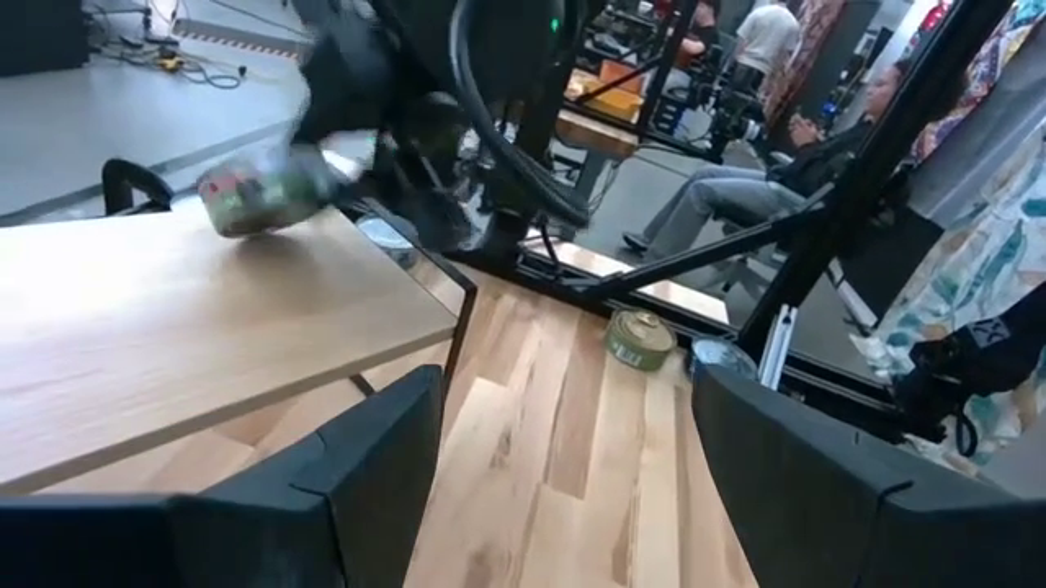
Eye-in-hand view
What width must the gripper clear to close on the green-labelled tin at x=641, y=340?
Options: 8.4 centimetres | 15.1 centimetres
8.4 centimetres
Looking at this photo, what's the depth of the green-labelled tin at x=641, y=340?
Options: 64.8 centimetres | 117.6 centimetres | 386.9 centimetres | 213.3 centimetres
64.8 centimetres
